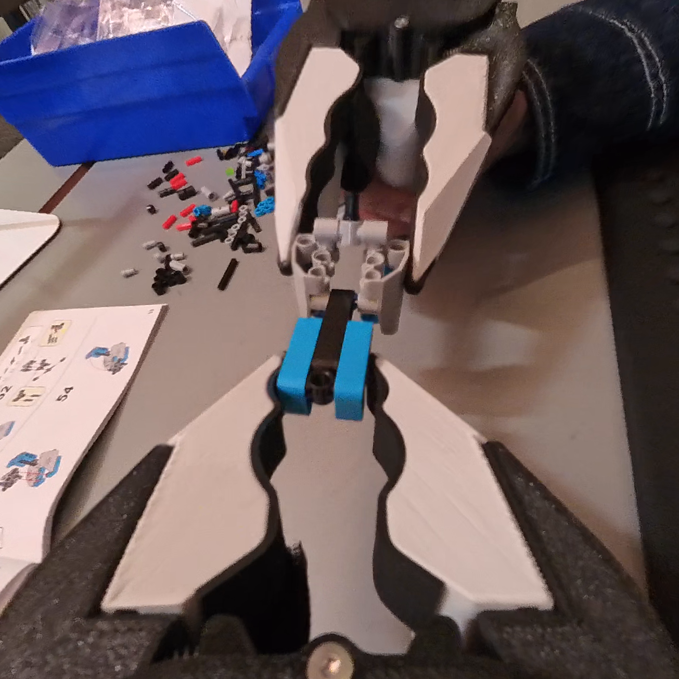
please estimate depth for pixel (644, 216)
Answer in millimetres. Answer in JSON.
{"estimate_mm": 253}
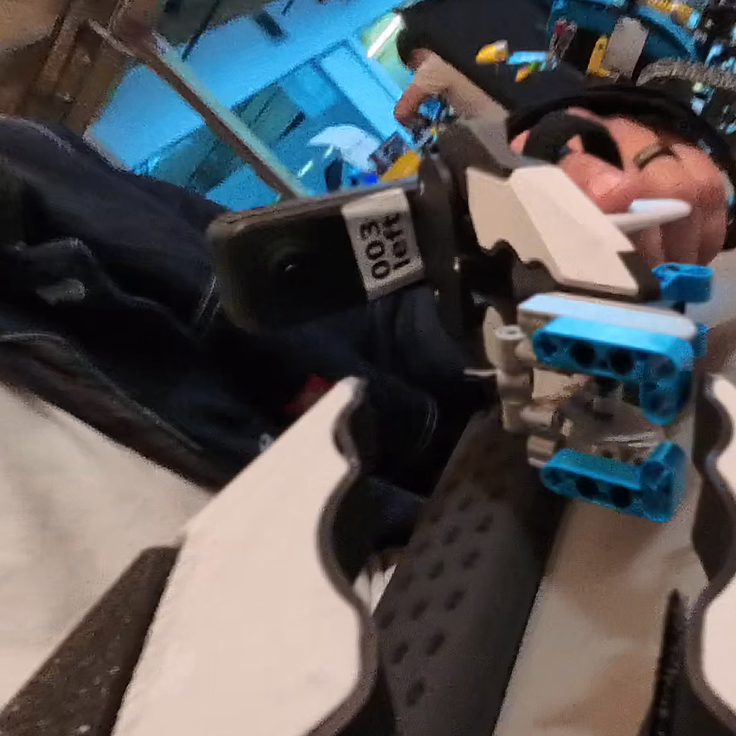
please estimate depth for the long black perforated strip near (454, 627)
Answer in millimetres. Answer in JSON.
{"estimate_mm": 269}
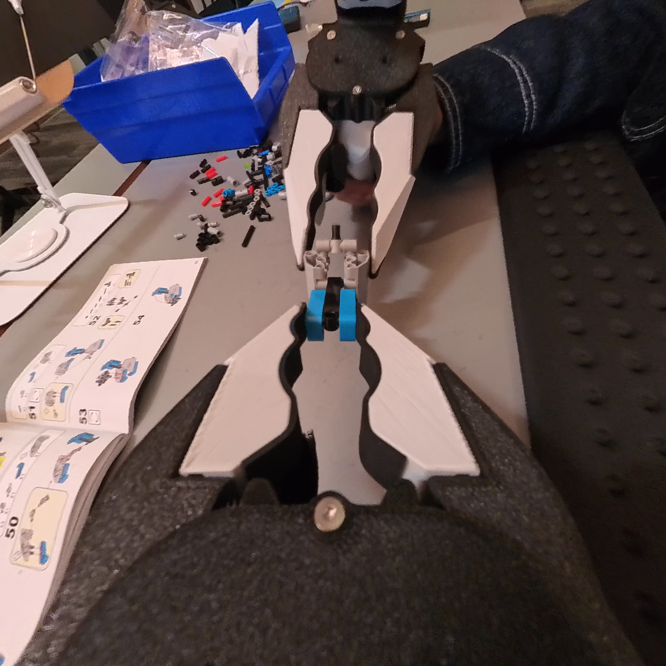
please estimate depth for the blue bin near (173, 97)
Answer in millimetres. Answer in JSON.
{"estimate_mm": 365}
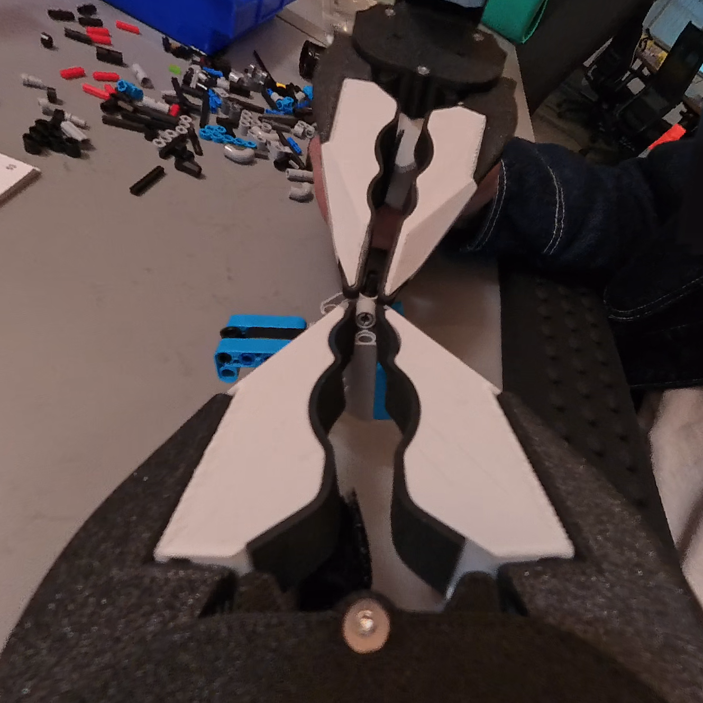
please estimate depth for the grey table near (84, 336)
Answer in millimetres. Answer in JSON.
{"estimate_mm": 188}
